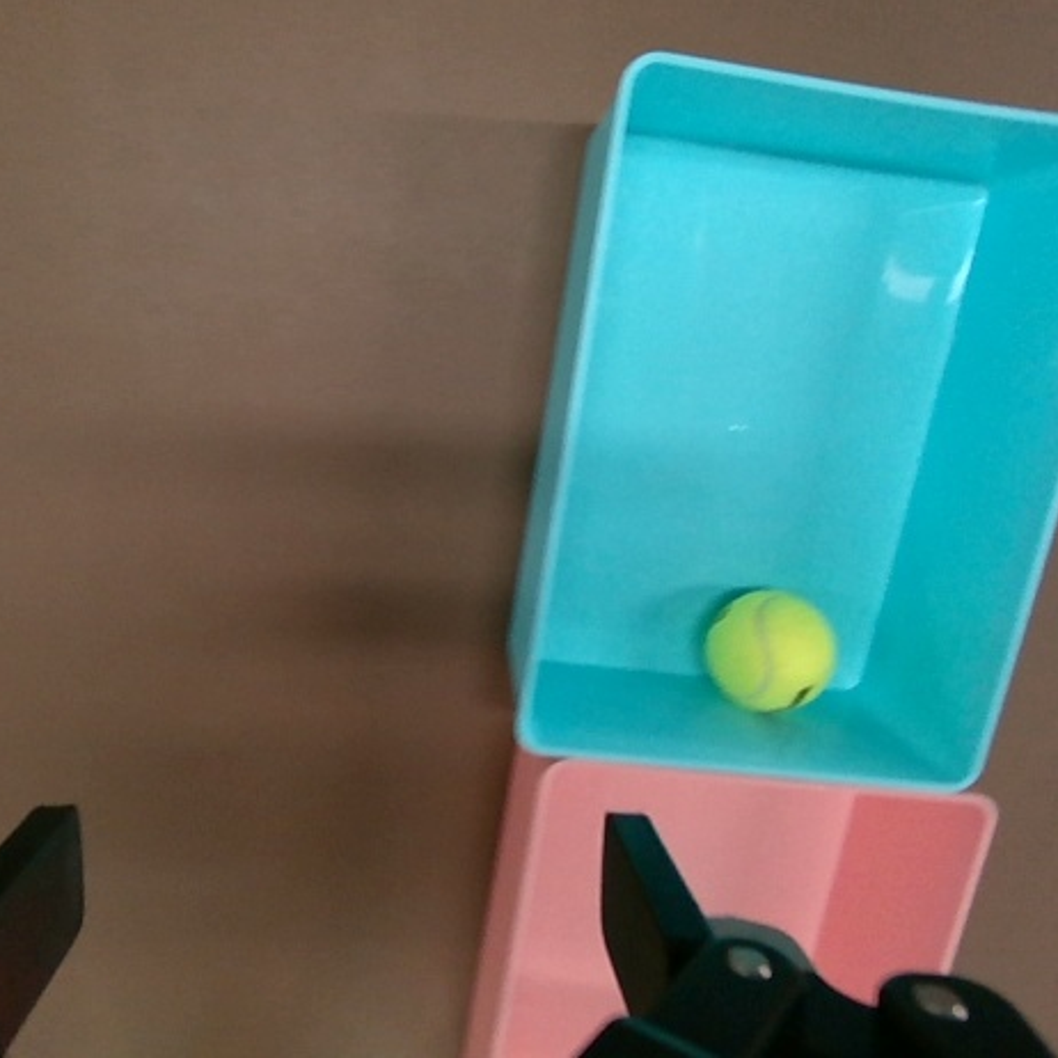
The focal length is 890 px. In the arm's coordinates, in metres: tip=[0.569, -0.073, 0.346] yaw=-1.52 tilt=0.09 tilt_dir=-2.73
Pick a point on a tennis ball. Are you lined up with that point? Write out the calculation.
Tennis ball: at (772, 644)
Where the gripper would land: (365, 498)
Error right in the picture ~ 0.220 m
Error up in the picture ~ -0.076 m
Picture right, in the arm's axes = (cos(yaw), sin(yaw)) = (cos(-1.52), sin(-1.52)) = (0.051, -0.999)
Picture up, in the arm's axes = (-sin(yaw), cos(yaw)) = (0.999, 0.051)
Move = error right * picture right + error up * picture up = 0.220 * (0.051, -0.999) + (-0.076) * (0.999, 0.051) = (-0.065, -0.224) m
Target = tip + move = (0.569, -0.073) + (-0.065, -0.224) = (0.504, -0.297) m
Distance to move = sqrt((-0.065)**2 + (-0.224)**2) = 0.233 m
Lined up (within 0.02 m)? 0.233 >= 0.02, so no
